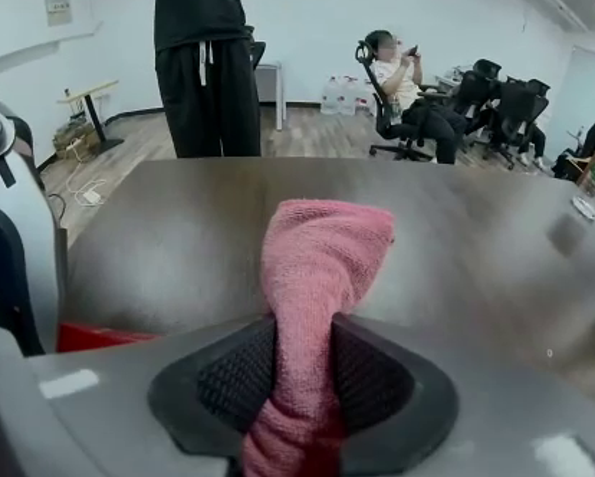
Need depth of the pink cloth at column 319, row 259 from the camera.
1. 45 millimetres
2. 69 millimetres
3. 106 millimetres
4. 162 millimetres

3

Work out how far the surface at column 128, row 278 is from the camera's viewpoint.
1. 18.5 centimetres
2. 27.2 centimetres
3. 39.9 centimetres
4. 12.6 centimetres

1

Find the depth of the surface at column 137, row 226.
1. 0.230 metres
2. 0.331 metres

1

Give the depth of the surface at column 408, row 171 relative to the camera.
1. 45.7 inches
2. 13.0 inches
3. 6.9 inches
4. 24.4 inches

2

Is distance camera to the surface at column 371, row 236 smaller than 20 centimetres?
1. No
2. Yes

2

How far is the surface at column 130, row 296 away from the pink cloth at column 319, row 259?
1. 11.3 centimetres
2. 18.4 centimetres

2

